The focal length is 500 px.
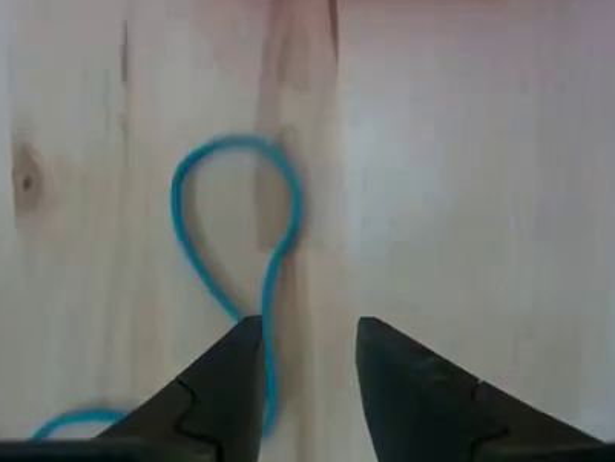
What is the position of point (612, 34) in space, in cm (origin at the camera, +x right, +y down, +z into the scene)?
(8.0, -5.2, 13.9)

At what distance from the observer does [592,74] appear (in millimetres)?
139

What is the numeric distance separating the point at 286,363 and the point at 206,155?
5.9 centimetres

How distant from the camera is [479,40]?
0.136 m

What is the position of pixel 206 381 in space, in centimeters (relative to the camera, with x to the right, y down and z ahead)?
(-1.5, 2.2, 7.2)

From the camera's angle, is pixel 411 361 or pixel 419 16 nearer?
pixel 411 361

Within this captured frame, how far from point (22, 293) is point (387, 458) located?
10.2cm

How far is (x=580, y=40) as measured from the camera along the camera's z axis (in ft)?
0.454

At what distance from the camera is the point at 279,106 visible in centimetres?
13.2

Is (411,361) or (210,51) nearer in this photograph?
(411,361)

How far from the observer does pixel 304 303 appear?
0.133 meters

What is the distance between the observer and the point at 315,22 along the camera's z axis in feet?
0.435

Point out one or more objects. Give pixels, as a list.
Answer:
- blue band (296, 201)

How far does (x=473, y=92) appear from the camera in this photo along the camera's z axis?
13.6 centimetres

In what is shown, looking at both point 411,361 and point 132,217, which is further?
point 132,217

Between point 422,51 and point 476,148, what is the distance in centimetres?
2.9

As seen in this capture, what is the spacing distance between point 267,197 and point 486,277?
0.063m

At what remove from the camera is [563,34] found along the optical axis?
0.138 m
